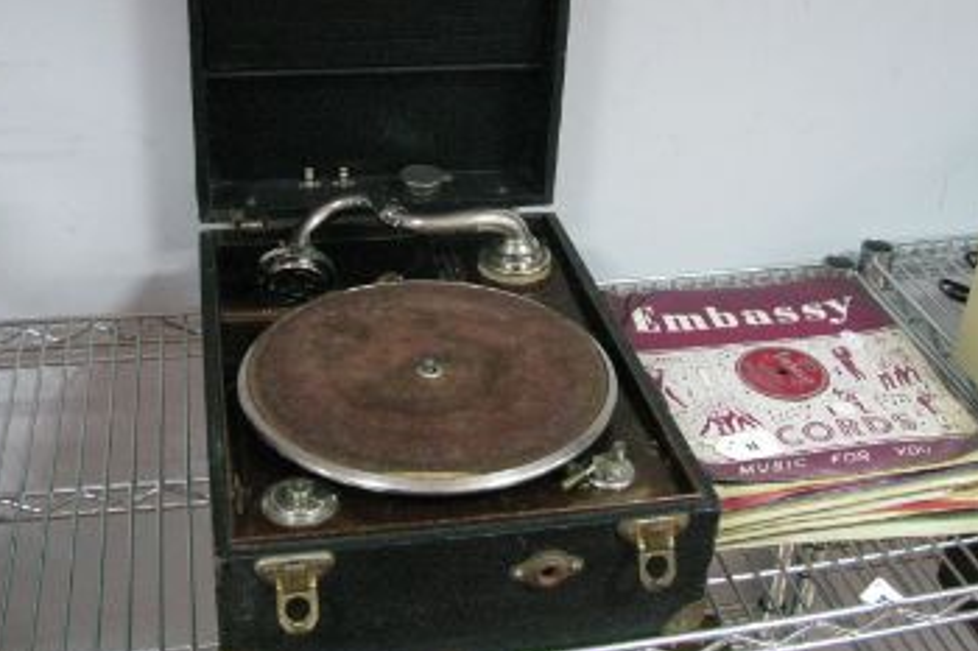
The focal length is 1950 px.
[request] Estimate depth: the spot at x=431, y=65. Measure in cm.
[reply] 145.3 centimeters or so.
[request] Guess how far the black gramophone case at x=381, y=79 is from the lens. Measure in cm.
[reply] Its depth is about 146.3 centimeters.
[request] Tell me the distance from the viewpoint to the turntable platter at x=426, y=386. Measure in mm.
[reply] It's about 1297 millimeters away.
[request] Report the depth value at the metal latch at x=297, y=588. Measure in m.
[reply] Approximately 1.170 meters.
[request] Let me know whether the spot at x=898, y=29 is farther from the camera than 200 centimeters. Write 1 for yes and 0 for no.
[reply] 0
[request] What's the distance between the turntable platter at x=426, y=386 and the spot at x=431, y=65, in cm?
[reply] Somewhere around 27.4 centimeters.
